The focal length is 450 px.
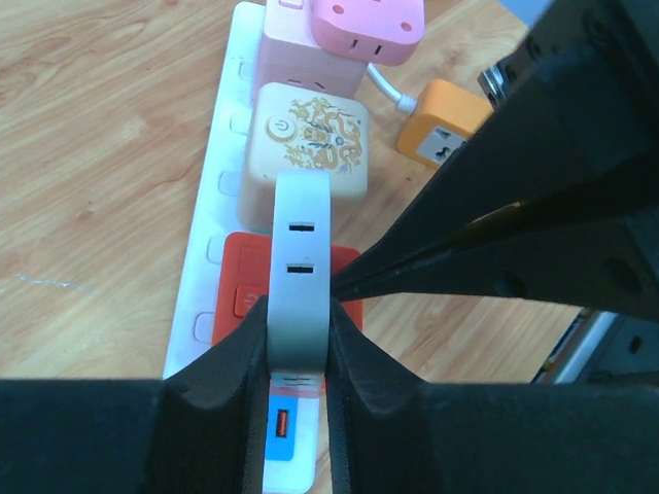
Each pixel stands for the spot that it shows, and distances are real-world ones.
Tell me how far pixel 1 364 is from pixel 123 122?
0.158 m

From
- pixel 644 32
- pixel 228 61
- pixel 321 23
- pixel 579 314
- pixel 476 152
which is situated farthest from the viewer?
pixel 579 314

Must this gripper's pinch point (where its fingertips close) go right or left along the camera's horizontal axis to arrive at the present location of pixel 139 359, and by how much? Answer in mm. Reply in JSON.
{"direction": "left", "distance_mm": 92}

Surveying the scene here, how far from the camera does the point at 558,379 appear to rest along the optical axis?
29.5 cm

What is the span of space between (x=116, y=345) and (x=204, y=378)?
17.9cm

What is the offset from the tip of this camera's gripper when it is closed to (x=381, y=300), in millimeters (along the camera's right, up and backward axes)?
(42, -14, -135)

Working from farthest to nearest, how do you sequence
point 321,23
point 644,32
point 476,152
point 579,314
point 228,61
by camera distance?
1. point 579,314
2. point 228,61
3. point 321,23
4. point 476,152
5. point 644,32

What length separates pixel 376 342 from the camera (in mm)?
273

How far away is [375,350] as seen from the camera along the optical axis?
100mm

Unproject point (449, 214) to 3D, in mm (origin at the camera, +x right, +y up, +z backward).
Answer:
(32, 9, -121)

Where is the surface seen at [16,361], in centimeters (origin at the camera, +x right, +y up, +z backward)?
(-16.0, -5.9, -21.5)

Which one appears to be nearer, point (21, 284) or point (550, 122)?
point (550, 122)

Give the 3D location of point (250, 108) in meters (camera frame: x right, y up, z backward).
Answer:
(-0.051, 0.088, -0.282)

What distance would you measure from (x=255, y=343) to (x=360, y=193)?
0.117 metres

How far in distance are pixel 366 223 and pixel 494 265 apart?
188mm

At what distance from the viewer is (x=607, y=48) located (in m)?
0.075

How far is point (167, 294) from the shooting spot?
249 mm

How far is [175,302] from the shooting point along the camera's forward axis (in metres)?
0.248

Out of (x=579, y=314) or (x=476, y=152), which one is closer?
(x=476, y=152)

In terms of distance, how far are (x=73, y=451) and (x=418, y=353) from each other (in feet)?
0.864

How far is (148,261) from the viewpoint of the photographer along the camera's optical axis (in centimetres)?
25.2

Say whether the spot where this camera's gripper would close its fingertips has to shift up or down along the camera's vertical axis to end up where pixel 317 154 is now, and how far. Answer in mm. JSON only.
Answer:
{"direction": "up", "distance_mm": 62}

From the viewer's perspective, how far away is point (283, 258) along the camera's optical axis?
0.398 feet

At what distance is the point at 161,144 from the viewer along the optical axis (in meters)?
0.281

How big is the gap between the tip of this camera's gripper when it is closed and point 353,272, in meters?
0.023

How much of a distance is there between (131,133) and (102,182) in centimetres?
3.9

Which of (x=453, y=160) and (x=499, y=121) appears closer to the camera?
(x=499, y=121)
